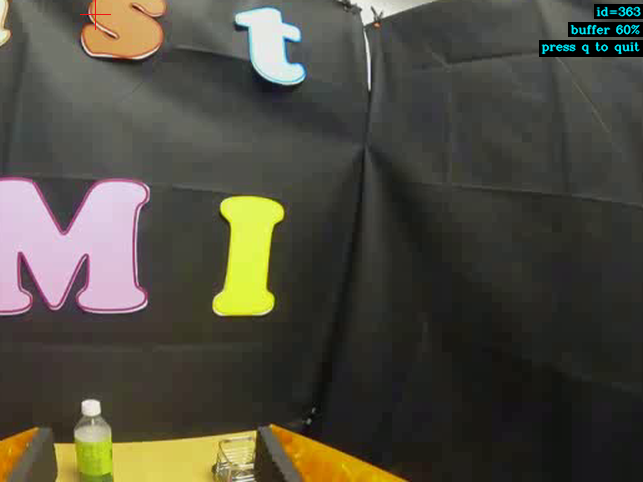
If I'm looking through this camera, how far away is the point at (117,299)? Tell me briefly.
About 0.772 m.
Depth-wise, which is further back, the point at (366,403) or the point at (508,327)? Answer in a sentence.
The point at (366,403) is further away.
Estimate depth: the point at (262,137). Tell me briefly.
Estimated at 1.035 m.
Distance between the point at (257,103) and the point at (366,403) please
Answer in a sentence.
I'd say 0.964 m.
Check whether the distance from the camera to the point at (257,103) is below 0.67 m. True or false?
false
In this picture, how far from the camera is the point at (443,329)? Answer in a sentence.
It's about 0.928 m away.
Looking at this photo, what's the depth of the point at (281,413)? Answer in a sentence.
The point at (281,413) sits about 1.018 m away.
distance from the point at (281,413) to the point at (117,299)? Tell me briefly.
Around 0.574 m.
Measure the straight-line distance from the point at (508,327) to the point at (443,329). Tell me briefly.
0.177 m or so.
